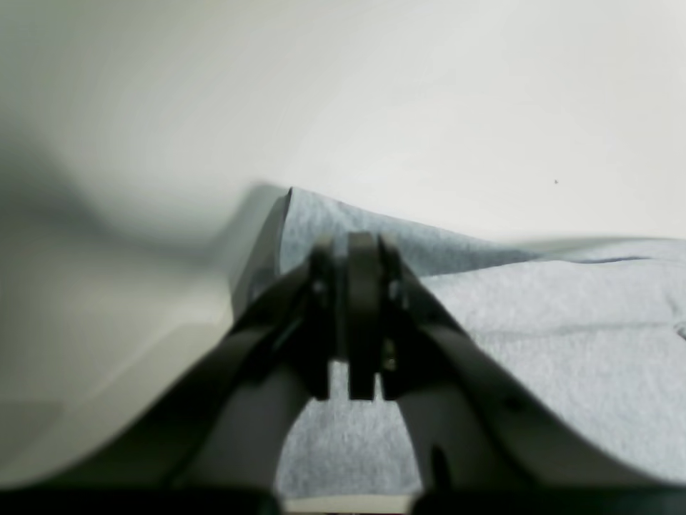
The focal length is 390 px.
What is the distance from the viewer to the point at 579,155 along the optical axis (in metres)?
0.291

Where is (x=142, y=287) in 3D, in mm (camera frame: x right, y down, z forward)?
(-120, 18, 235)

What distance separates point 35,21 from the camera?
0.796 ft

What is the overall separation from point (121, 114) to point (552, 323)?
315 mm

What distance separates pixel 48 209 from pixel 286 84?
0.166 meters

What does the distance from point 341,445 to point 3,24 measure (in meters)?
0.333

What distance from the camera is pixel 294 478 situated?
230 mm

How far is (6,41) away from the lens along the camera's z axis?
9.43 inches

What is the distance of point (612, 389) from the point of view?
0.897 feet

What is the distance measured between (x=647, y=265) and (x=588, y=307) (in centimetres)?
6.2

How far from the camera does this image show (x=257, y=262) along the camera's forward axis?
24.5cm

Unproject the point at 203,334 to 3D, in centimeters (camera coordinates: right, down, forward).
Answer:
(-8.4, 4.7, 23.6)

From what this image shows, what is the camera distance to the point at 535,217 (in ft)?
0.915

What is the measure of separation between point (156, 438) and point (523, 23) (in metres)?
0.354

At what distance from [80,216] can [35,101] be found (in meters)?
0.077

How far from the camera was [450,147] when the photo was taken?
0.274 metres

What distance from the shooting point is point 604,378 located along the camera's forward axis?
10.77 inches

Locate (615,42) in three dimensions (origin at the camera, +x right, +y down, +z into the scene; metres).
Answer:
(0.219, -0.173, 0.306)
